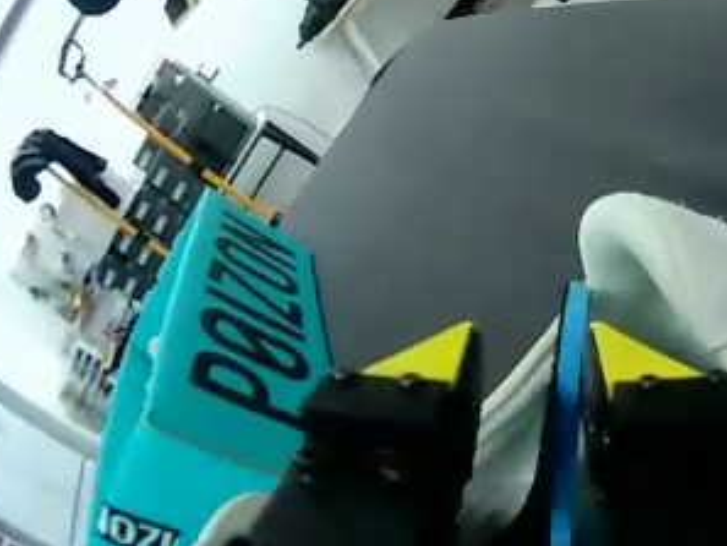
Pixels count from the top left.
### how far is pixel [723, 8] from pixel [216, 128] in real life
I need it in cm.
259.3cm

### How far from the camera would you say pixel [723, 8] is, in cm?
23.7cm

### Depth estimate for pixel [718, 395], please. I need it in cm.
6.9cm

